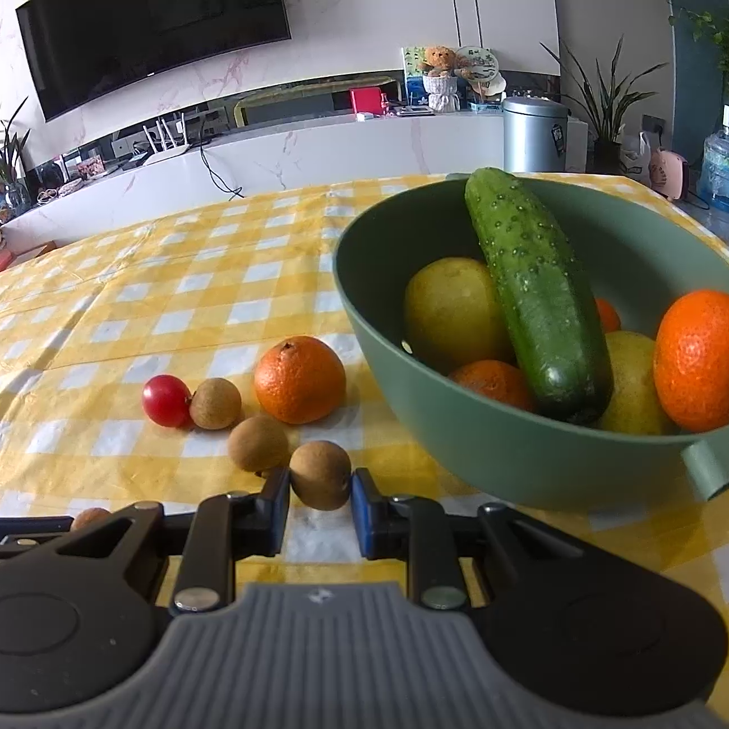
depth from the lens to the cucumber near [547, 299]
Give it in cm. ~12.4 cm
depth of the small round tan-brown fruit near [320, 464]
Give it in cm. ~13.3 cm
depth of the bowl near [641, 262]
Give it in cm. ~18.3 cm
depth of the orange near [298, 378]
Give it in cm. ~19.1 cm
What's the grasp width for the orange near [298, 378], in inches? ~1.7 in
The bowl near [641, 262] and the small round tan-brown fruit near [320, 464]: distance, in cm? ~21.2 cm
